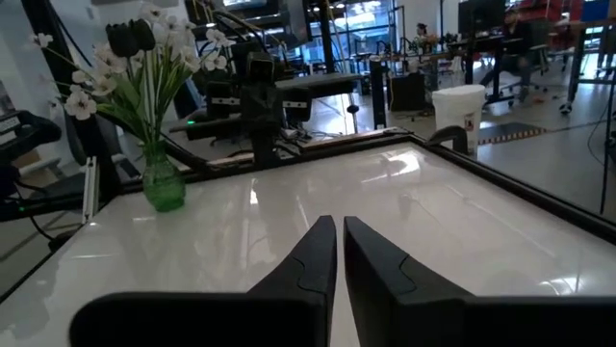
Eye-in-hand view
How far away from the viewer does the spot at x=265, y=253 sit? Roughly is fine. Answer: 0.42m
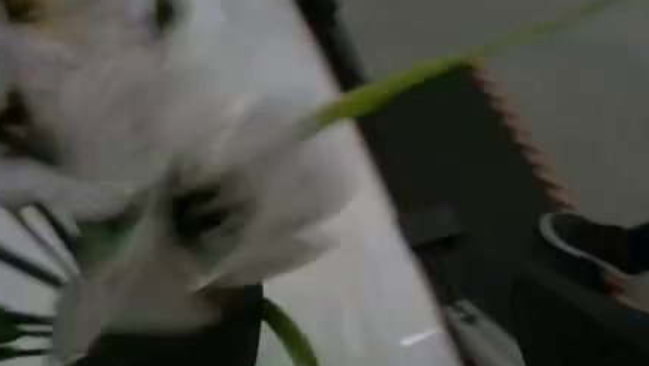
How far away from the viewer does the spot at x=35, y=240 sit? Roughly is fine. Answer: 0.34m
